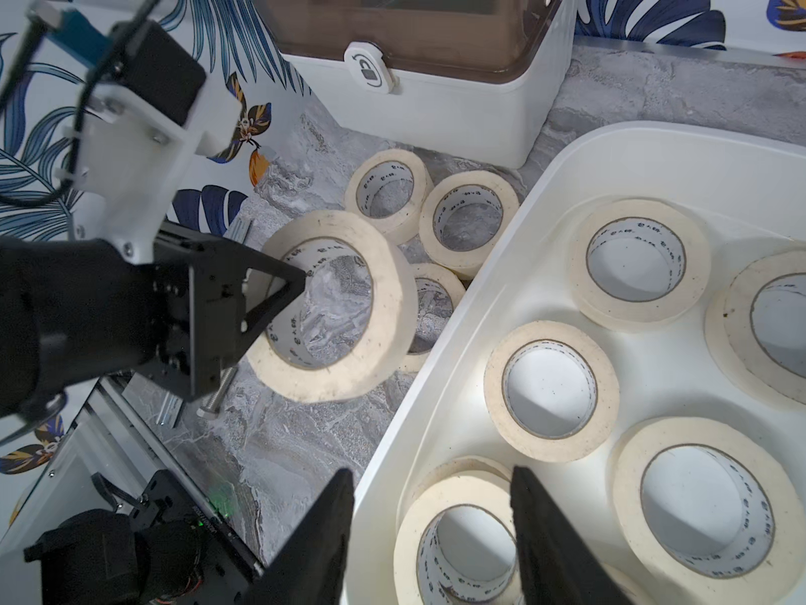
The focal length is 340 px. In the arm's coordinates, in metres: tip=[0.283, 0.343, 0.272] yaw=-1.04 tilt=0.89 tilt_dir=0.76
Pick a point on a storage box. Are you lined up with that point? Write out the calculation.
Storage box: pixel (752, 157)
Spot straight below the gripper: (509, 459)
Error right in the image ≈ 0.215 m
Error up in the image ≈ 0.212 m
Image right, in the arm's axes = (cos(yaw), sin(yaw)) = (cos(-1.04), sin(-1.04)) = (0.506, -0.862)
Image up, in the arm's axes = (-sin(yaw), cos(yaw)) = (0.862, 0.506)
Move = error right * image right + error up * image up = 0.215 * (0.506, -0.862) + 0.212 * (0.862, 0.506) = (0.292, -0.078) m
New position = tip + move = (0.283, 0.343) + (0.292, -0.078) = (0.575, 0.265) m
Distance to move = sqrt(0.292^2 + (-0.078)^2) = 0.302 m
Lined up (within 0.02 m)? 0.302 >= 0.02, so no
